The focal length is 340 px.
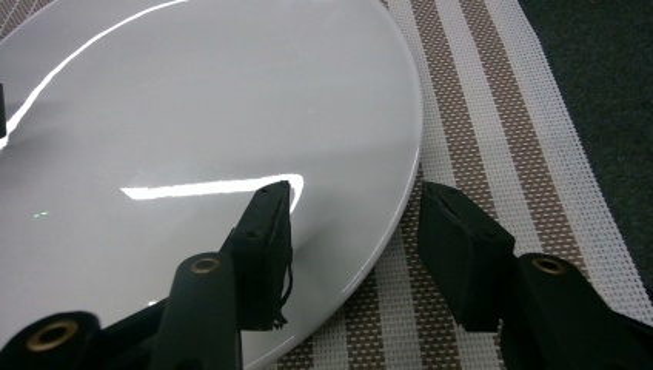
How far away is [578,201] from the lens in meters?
0.118

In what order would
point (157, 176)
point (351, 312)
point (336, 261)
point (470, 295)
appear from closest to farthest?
point (470, 295), point (336, 261), point (351, 312), point (157, 176)

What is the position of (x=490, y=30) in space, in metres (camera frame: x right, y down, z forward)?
(0.076, -0.072, 0.154)

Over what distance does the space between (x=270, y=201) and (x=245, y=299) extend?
0.080 feet

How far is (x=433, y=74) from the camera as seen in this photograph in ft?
0.485

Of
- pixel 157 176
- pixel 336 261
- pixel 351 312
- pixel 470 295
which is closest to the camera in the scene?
pixel 470 295

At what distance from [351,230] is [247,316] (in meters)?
0.037

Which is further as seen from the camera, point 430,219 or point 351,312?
point 351,312

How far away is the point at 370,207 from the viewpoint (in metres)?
0.095

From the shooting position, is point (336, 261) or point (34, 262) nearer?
point (336, 261)

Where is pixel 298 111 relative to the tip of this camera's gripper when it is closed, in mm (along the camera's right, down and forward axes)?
(-20, -36, 23)

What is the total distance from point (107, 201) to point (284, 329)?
3.85 inches

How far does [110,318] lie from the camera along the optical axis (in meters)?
0.099

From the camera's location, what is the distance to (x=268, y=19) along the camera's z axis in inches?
6.48

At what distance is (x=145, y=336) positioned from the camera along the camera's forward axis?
6.1 cm

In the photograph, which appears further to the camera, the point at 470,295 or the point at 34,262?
the point at 34,262

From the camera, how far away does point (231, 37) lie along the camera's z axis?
16.6cm

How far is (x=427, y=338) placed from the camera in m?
0.106

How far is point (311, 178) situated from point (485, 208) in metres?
0.064

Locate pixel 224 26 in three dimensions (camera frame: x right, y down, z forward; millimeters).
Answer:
(-52, -80, 169)

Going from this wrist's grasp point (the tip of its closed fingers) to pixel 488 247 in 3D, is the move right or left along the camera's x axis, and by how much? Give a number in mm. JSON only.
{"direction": "right", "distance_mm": 23}

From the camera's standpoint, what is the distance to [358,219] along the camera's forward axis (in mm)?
95

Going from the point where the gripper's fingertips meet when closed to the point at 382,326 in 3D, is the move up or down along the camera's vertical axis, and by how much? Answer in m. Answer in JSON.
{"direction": "down", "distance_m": 0.040}

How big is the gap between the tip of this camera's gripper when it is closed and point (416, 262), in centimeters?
3.1

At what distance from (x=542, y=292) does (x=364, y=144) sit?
6.7 centimetres

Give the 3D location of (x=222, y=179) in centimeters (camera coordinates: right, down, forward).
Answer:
(-3.9, -0.2, 12.7)

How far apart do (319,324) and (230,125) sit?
93mm
